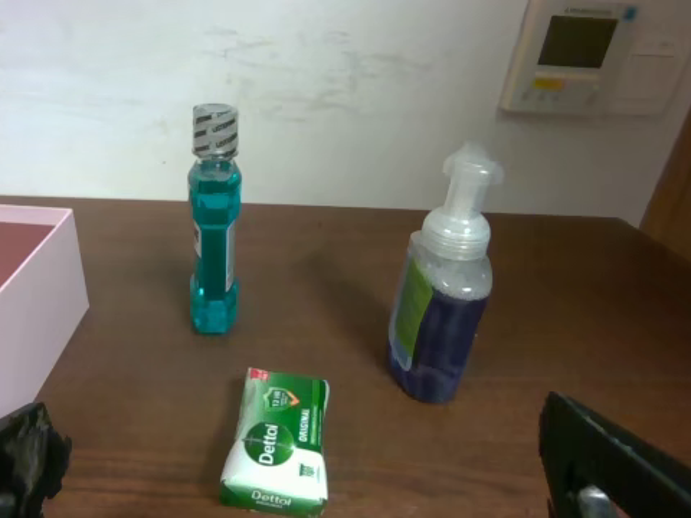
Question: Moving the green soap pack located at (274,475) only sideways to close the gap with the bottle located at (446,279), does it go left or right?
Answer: right

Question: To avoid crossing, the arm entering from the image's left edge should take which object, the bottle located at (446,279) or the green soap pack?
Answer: the green soap pack

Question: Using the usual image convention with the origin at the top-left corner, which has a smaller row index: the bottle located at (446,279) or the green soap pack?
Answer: the bottle

